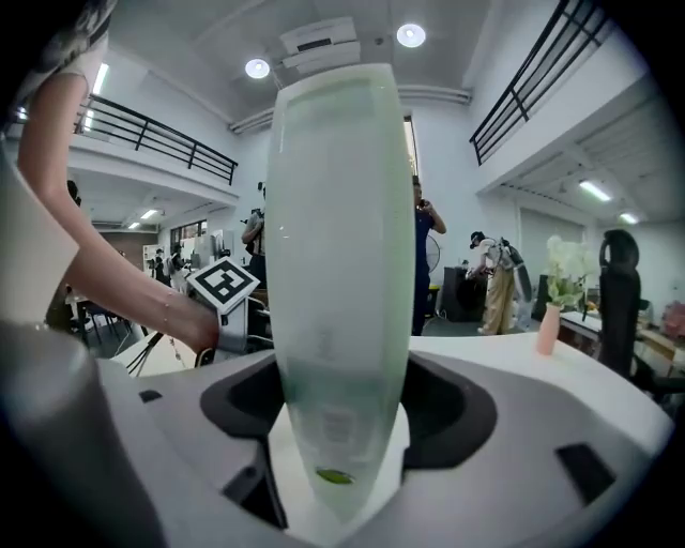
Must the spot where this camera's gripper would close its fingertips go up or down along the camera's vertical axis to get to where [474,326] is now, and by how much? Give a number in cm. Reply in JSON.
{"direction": "down", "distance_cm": 79.3}

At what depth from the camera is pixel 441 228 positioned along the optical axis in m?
1.433

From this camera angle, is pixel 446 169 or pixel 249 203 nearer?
pixel 446 169

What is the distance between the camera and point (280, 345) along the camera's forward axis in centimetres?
10.2

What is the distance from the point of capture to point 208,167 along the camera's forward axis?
2.836 metres

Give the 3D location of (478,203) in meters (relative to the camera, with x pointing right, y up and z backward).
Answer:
(2.705, 1.307, -2.486)

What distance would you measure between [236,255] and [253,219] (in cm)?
289.6

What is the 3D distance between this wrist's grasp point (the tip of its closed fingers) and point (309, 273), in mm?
53

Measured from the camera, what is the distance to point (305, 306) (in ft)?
0.331

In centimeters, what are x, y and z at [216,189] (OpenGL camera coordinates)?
(-298.8, 190.6, -302.8)

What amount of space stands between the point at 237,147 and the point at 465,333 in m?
6.653

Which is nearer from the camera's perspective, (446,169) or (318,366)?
(318,366)

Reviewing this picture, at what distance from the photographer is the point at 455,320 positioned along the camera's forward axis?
2.146m

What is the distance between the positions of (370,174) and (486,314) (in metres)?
3.014

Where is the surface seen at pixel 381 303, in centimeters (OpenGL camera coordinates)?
(2.5, -2.1, -10.0)

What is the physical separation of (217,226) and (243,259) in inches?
58.52

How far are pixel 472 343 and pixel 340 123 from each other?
554 mm

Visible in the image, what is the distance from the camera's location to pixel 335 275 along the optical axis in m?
0.100

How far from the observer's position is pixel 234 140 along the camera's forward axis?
11.007ft

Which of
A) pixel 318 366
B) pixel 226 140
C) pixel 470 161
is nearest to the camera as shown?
pixel 318 366

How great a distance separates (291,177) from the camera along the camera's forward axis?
0.103 m

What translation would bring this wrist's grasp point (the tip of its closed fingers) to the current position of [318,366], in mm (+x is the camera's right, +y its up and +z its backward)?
(-9, -14, 6)

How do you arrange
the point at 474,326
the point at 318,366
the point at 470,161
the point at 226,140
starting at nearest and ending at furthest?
the point at 318,366
the point at 474,326
the point at 470,161
the point at 226,140

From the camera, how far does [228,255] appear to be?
2.826 meters

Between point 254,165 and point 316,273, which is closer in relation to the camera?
point 316,273

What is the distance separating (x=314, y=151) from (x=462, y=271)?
2688 mm

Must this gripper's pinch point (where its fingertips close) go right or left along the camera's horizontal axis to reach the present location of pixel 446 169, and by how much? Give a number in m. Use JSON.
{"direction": "right", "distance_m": 2.112}
